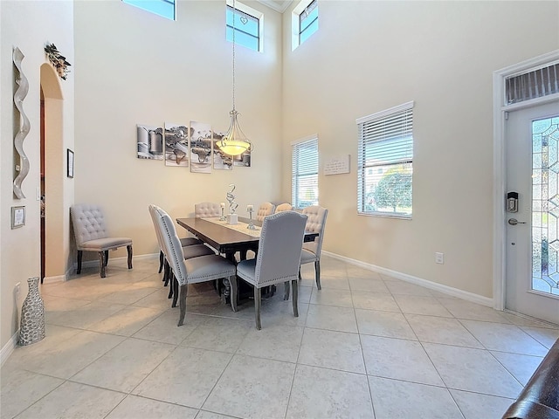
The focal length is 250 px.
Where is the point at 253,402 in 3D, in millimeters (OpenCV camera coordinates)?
(-142, 1068, 1381)

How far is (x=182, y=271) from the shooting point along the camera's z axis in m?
2.18

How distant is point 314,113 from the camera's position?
493cm

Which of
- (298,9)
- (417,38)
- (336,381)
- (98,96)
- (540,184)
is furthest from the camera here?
(298,9)

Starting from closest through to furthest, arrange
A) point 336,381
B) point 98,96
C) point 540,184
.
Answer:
point 336,381 < point 540,184 < point 98,96

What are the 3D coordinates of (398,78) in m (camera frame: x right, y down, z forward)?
(1.61, -1.77, 3.37)

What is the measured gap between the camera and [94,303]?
2.64 meters

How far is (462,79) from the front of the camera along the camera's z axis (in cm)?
272

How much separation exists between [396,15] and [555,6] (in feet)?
5.72

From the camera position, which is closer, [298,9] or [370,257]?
[370,257]

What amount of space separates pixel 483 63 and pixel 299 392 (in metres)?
3.41

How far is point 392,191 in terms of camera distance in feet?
11.6

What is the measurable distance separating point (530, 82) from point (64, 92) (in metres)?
5.17

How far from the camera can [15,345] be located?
6.08 ft

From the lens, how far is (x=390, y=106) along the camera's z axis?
346cm

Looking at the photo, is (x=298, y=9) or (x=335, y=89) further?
(x=298, y=9)

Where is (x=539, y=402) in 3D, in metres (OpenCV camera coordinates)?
(0.53, 0.39, 0.51)

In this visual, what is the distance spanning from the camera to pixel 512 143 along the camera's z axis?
7.94 feet

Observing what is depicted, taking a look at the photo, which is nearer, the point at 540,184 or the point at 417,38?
the point at 540,184

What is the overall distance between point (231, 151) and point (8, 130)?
2191 mm

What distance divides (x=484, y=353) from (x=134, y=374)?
241cm

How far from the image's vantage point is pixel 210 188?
4.98m

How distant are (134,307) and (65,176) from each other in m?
2.07
